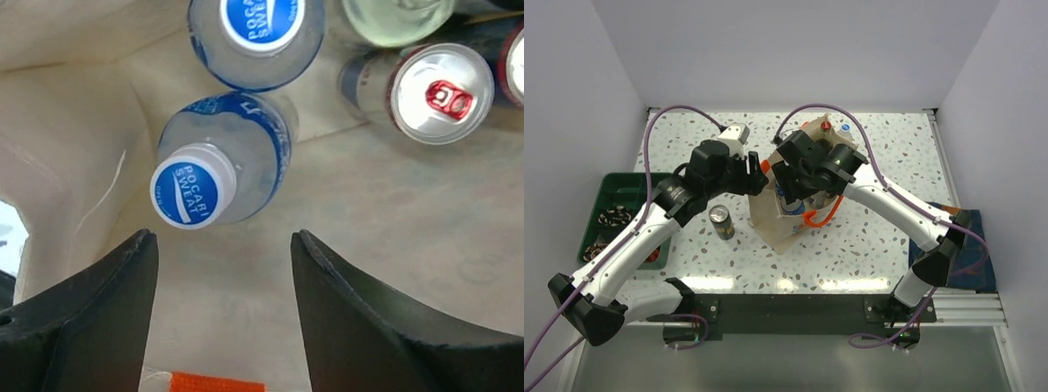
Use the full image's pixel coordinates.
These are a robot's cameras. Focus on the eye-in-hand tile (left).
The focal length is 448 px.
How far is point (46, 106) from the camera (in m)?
0.194
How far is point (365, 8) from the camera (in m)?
0.234
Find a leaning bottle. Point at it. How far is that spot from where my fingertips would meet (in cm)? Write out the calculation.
Where the fingertips would meet: at (223, 237), depth ≈ 14.9 cm
Leaning bottle: at (216, 169), depth ≈ 16.5 cm
Forward = object depth - fingertip depth = 16.5 - 14.9 = 1.6 cm
Right of the fingertips ≈ -0.3 cm
Down from the fingertips ≈ -2.3 cm
Distance = sqrt(forward^2 + right^2 + down^2) = sqrt(1.6^2 + (-0.3)^2 + (-2.3)^2) = 2.8 cm
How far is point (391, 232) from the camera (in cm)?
26.1
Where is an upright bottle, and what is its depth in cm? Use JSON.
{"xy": [258, 16], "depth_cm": 15.2}
